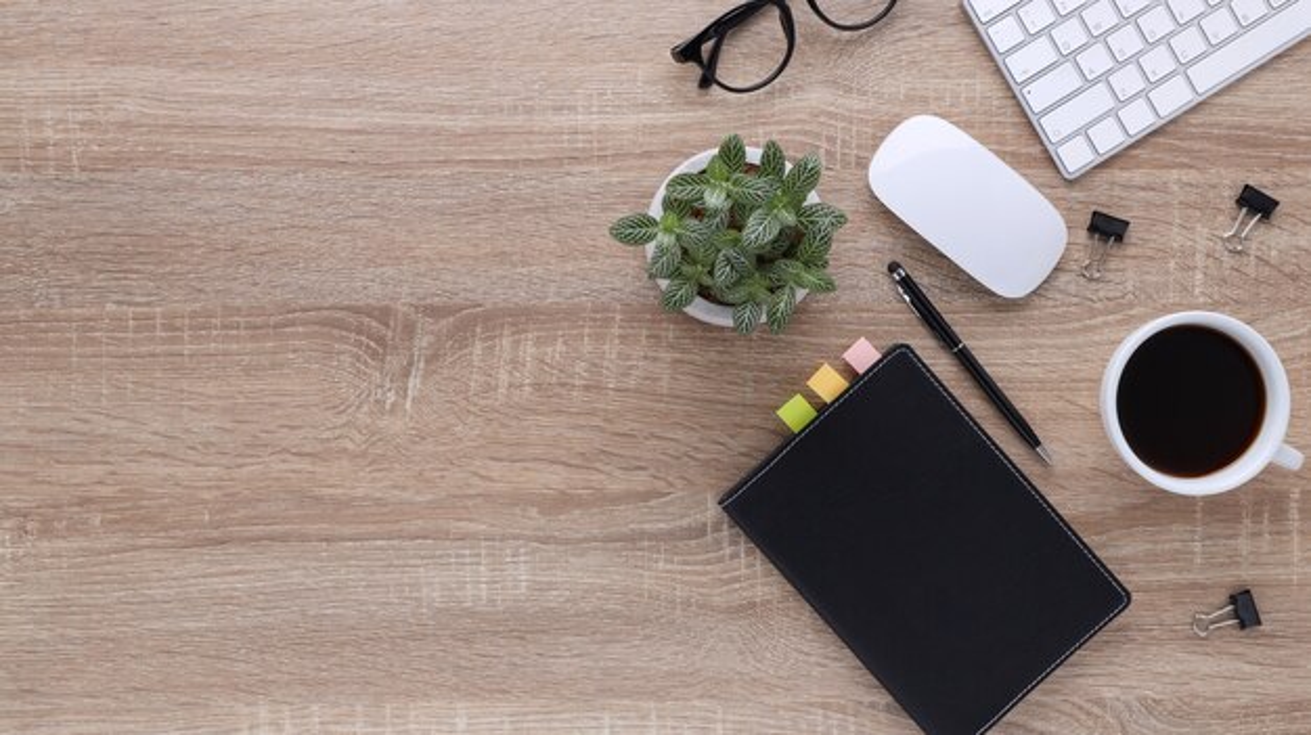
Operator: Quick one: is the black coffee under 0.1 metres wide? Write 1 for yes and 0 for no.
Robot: 1
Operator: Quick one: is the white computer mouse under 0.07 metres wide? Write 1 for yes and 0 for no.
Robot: 1
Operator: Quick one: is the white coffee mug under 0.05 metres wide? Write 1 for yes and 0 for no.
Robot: 0
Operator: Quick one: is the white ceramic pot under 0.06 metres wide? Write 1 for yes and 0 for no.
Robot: 0
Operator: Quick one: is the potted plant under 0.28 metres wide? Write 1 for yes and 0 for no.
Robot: 1
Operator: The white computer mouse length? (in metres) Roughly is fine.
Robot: 0.11 metres.
